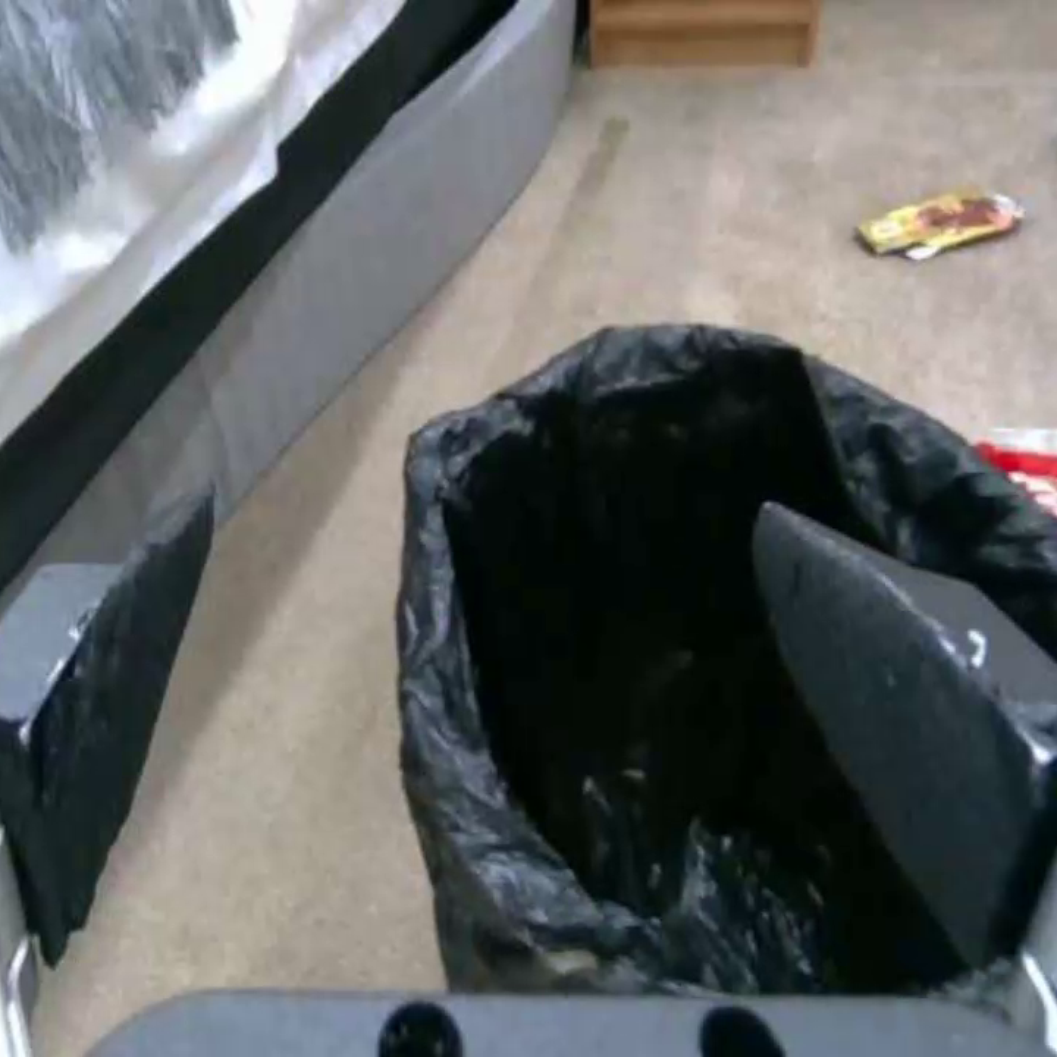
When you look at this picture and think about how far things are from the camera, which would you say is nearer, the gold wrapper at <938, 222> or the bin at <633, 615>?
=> The bin, by the look of it.
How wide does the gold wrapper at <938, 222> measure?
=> Probably around 6.9 cm.
